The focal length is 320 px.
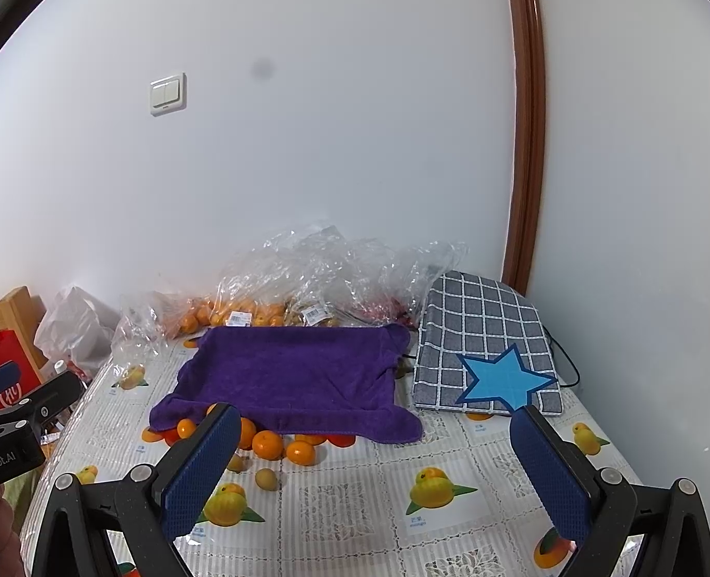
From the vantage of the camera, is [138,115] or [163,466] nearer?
[163,466]

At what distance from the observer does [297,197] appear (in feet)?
2.14

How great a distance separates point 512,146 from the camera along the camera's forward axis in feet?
2.09

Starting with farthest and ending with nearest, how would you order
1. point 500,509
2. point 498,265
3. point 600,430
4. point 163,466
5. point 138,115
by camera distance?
point 498,265 → point 138,115 → point 600,430 → point 500,509 → point 163,466

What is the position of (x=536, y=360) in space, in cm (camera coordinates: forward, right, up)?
(46.4, 30.6, -11.8)

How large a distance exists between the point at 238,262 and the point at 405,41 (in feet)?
1.98

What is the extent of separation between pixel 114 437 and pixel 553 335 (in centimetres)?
88.3

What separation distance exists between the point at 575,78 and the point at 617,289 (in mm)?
437

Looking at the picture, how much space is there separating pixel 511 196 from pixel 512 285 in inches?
9.00

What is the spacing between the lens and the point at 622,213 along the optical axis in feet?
1.28

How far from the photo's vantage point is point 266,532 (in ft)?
0.85

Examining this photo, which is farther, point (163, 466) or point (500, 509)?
point (500, 509)

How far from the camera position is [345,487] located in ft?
1.05

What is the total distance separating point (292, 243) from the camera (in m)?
0.67

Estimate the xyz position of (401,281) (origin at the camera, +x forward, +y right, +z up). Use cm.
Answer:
(56.5, 8.2, 1.3)

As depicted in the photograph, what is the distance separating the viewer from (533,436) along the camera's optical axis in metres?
0.08

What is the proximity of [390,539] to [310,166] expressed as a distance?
650 millimetres

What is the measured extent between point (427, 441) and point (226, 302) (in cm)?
49.1

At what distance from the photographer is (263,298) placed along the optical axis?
25.68 inches

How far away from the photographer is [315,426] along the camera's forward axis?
0.39 meters

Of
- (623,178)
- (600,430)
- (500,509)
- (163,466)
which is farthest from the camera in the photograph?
(623,178)

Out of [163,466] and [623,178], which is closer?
[163,466]

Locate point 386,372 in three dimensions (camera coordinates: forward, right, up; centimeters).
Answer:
(46.6, 4.6, -12.6)
